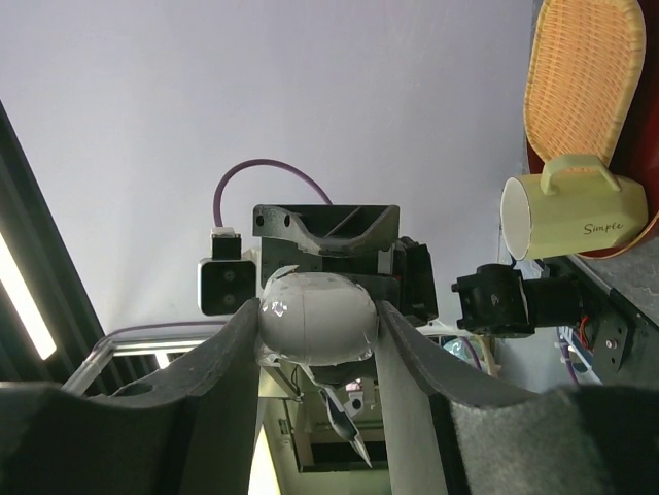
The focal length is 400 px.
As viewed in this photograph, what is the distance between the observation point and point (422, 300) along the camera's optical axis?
37.9 cm

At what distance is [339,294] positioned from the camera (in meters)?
0.135

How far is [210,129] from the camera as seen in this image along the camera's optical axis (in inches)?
29.30

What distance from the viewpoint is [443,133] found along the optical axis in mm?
727

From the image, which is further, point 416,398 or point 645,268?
point 645,268

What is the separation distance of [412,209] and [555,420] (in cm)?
77.1

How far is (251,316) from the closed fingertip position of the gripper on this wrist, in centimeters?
3.3

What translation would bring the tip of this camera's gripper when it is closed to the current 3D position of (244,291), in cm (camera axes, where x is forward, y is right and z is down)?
(16.4, -6.3, 1.3)

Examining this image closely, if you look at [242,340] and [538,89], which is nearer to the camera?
[242,340]

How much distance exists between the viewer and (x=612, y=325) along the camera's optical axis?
43.1 centimetres

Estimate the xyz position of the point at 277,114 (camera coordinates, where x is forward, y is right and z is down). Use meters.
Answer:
(0.728, -0.091, -0.241)

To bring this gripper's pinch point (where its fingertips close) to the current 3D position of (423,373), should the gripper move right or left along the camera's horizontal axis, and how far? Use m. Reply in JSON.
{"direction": "right", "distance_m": 0.022}

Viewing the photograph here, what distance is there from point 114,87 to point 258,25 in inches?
11.25

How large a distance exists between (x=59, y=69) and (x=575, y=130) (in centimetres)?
82.5

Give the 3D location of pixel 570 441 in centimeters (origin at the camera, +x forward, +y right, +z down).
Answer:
(3.9, 2.4, 1.9)

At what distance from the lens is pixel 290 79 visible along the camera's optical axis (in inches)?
27.63

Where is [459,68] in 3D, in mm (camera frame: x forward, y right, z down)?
(679, 225, -305)

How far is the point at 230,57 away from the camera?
0.690 m

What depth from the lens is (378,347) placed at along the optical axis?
14.2 cm

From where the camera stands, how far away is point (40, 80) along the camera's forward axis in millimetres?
721

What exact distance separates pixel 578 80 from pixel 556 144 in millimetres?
76

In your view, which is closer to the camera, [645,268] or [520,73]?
[645,268]

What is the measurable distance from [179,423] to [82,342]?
9.558 ft

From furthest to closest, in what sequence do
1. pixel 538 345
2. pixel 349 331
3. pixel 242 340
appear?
pixel 538 345 > pixel 349 331 > pixel 242 340

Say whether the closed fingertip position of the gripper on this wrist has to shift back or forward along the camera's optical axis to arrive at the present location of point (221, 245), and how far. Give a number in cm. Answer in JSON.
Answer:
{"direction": "forward", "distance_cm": 16.0}

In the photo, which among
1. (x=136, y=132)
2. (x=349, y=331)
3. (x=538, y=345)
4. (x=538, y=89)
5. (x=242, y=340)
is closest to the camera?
(x=242, y=340)

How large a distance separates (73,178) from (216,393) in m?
0.886
